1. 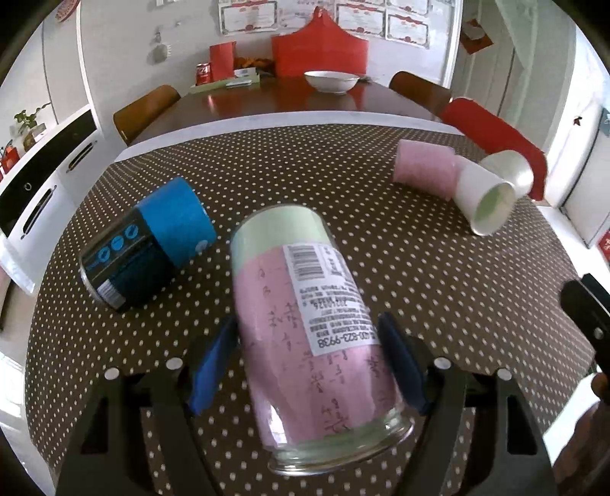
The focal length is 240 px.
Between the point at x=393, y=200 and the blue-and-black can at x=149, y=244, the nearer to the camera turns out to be the blue-and-black can at x=149, y=244.
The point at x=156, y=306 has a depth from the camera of 6.6 inches.
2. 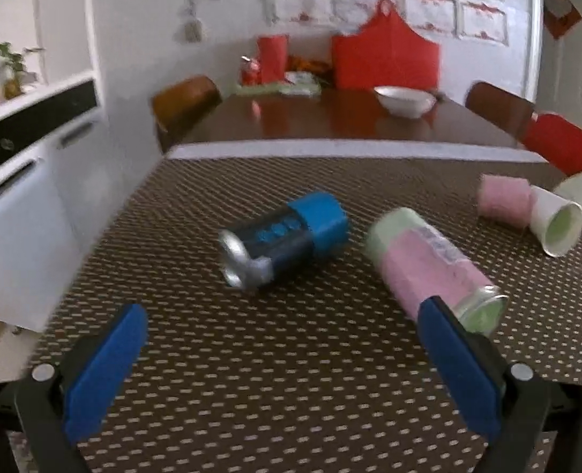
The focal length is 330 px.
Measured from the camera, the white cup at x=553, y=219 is 13.0 inches away.
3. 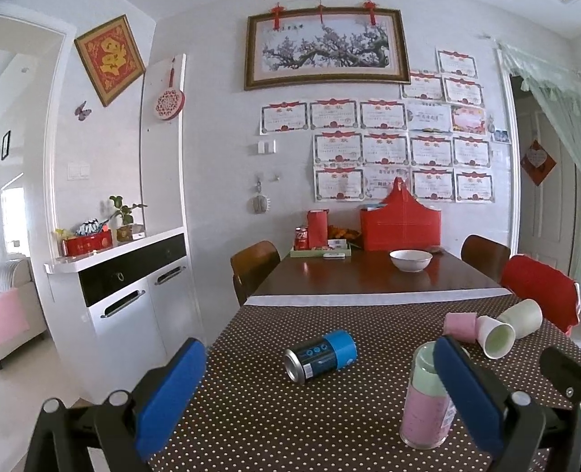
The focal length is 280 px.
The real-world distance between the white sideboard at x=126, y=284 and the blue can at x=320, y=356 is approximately 43.8 inches.
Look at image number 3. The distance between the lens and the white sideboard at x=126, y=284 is 45.3 inches.
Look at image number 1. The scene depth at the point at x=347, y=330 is 3.5 inches.
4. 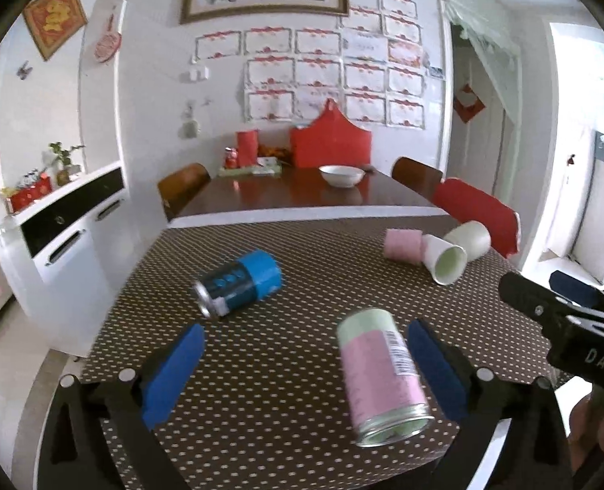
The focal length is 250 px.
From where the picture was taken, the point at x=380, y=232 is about 22.0 inches away.
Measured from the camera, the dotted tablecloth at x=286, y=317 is 13.1 inches away.
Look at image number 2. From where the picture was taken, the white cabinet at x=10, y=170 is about 31.4 inches away.
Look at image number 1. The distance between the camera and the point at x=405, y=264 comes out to 7.7 inches.
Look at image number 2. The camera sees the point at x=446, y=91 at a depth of 50.9 inches.
